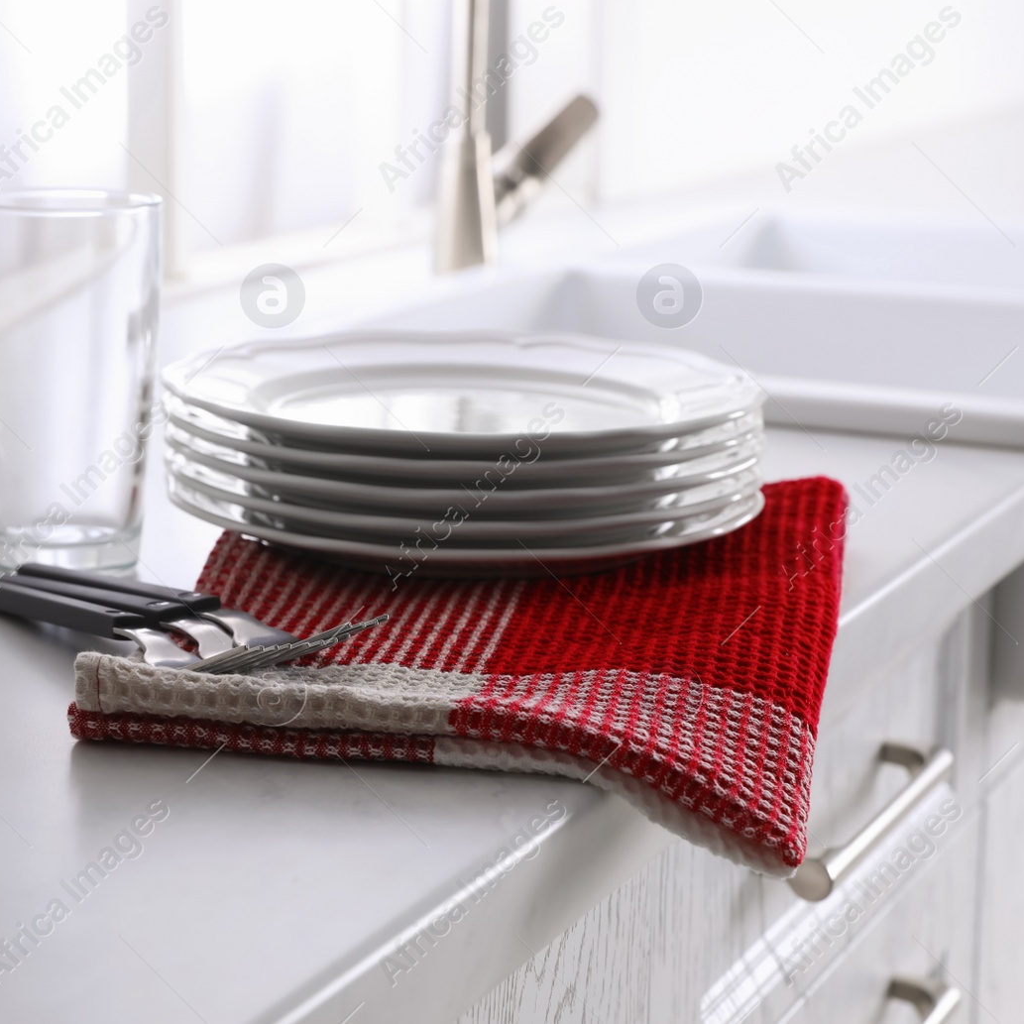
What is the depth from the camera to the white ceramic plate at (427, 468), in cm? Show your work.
Edge pixels: (167, 416), (751, 434)
True size across the view ≈ 23.4 cm
Size in pixels = √((751 − 167)² + (434 − 416)²) = 584 px
Focal length ≈ 1600 px
Depth = focal length × true size ÷ size in pixels = 1600 × 23.4 ÷ 584 = 64.1 cm
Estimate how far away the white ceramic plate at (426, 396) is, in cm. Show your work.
Edge pixels: (165, 388), (758, 399)
True size across the view ≈ 29.0 cm
Size in pixels = √((758 − 165)² + (399 − 388)²) = 593 px
Depth = focal length × true size ÷ size in pixels = 1600 × 29.0 ÷ 593 = 78.2 cm
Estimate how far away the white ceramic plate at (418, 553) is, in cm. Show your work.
Edge pixels: (170, 500), (758, 515)
True size across the view ≈ 23.8 cm
Size in pixels = √((758 − 170)² + (515 − 500)²) = 588 px
Depth = focal length × true size ÷ size in pixels = 1600 × 23.8 ÷ 588 = 64.8 cm
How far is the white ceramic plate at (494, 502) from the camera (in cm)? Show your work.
Edge pixels: (175, 453), (755, 464)
True size across the view ≈ 23.1 cm
Size in pixels = √((755 − 175)² + (464 − 453)²) = 580 px
Depth = focal length × true size ÷ size in pixels = 1600 × 23.1 ÷ 580 = 63.7 cm
